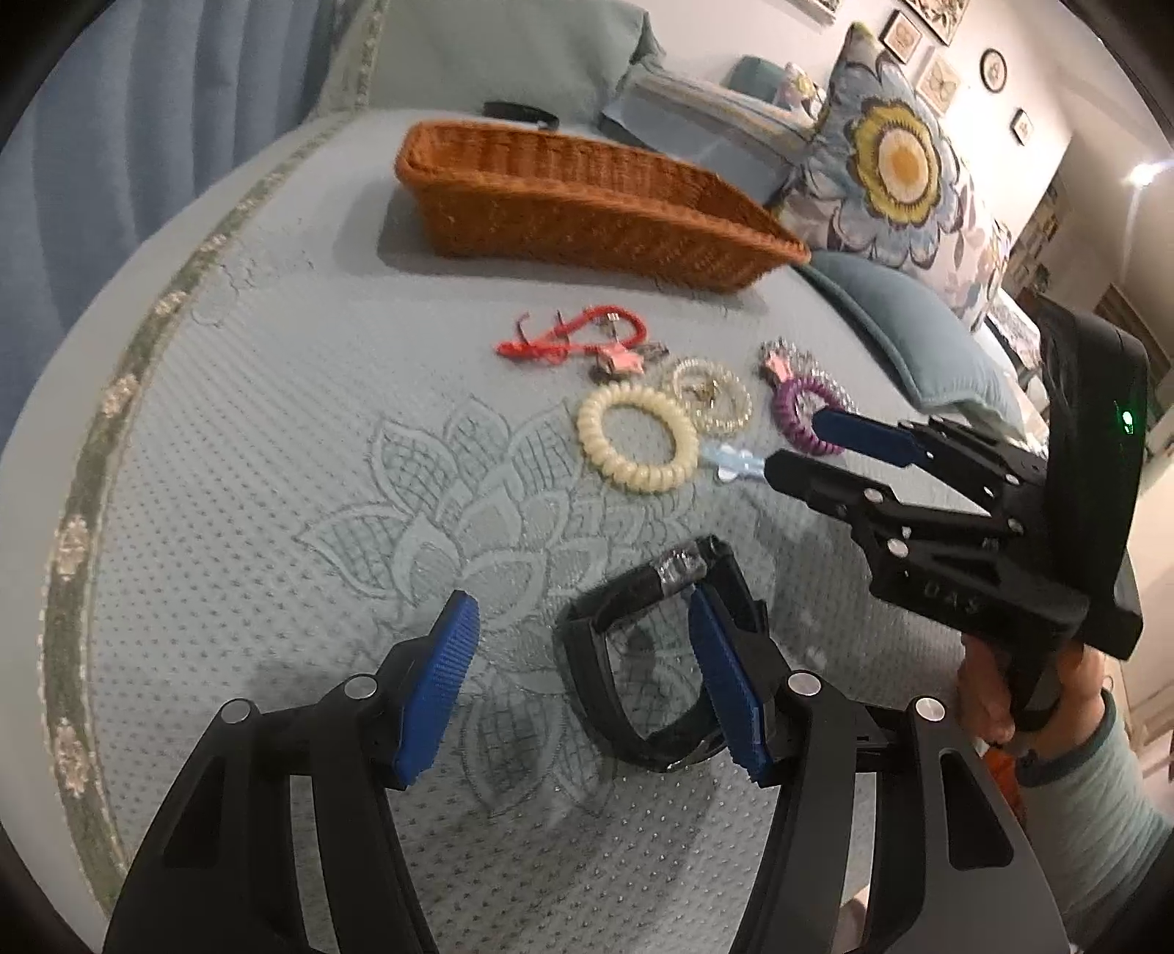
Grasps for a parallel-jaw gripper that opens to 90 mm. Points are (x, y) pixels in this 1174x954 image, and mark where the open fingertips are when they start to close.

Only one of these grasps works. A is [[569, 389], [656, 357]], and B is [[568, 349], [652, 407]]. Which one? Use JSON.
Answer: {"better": "A", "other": "blocked"}

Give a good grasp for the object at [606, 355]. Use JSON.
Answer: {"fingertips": [[569, 357], [658, 381]]}

